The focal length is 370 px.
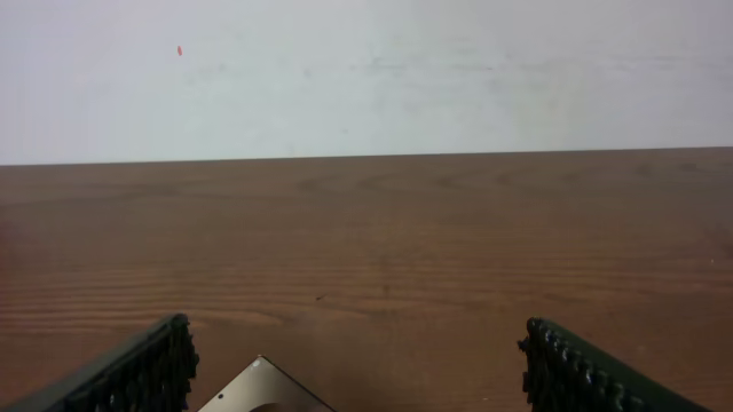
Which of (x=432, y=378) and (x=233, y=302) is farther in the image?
(x=233, y=302)

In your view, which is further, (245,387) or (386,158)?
(386,158)

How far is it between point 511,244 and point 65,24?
0.634 metres

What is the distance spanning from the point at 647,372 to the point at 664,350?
33 millimetres

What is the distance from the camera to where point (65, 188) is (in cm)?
50.7

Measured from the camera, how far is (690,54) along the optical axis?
59.8 cm

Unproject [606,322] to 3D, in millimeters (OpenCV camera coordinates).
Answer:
(205, 100, 320)

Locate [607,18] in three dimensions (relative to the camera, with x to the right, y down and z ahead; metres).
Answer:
(0.361, -0.285, 0.558)

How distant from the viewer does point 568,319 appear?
321 mm

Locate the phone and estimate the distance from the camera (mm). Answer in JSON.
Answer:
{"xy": [258, 387], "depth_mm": 251}

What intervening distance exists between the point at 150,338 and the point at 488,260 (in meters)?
0.357

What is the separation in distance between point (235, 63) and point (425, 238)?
37.2 centimetres

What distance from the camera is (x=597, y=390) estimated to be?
67 millimetres

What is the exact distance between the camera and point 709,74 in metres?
0.619

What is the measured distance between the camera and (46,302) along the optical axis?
0.325 metres

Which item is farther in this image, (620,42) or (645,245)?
(620,42)

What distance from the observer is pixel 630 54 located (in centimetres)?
58.8

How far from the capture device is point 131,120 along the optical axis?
56.0 centimetres
